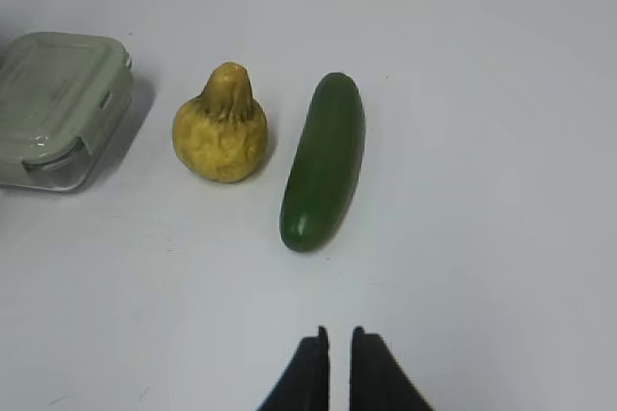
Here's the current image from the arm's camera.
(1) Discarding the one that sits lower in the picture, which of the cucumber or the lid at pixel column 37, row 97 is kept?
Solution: The lid
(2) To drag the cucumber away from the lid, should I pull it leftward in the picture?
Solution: No
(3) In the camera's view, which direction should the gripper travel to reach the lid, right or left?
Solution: Left
